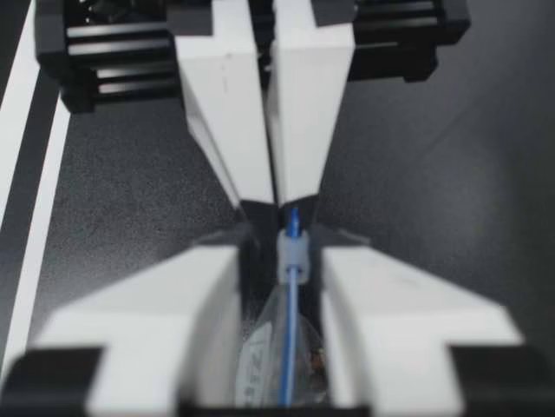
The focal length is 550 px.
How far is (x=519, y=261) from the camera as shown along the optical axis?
31.6 cm

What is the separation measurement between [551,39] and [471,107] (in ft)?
0.357

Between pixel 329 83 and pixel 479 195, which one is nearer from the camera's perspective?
pixel 329 83

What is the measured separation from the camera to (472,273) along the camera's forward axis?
1.025 feet

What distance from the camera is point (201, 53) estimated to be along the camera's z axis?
13.5 centimetres

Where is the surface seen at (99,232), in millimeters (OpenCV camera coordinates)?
(-100, 9, 315)

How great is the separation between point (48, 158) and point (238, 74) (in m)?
0.247

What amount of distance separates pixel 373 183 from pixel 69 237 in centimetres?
18.2

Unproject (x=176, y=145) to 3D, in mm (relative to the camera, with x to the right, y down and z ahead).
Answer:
(-62, -45, 348)

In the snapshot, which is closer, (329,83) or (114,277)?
(329,83)

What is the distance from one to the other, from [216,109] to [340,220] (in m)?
0.199

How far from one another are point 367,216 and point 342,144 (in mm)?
55

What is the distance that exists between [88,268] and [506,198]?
250mm

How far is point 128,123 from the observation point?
1.167 ft

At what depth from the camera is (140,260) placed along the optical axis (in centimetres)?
30.6

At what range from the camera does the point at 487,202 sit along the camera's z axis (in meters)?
0.335

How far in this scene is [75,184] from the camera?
0.332 meters

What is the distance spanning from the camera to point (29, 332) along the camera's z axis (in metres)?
0.291

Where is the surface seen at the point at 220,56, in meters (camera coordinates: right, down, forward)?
(-0.013, -0.039, 0.136)

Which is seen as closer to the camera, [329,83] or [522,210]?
[329,83]

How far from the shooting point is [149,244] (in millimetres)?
311
